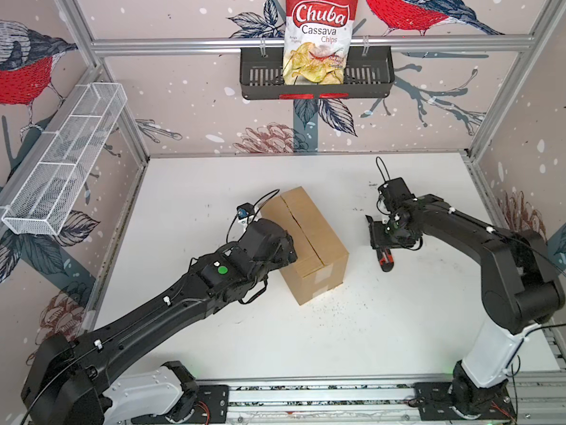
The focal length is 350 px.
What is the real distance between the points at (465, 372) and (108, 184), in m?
1.144
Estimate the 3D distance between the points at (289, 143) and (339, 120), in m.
0.194
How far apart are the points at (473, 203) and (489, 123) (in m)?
0.276
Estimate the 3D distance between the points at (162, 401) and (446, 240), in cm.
57.4
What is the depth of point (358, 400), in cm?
75.9
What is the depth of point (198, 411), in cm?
73.1
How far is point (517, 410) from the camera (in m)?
0.730
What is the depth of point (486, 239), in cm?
53.8
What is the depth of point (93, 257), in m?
0.995
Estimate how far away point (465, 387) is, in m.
0.656
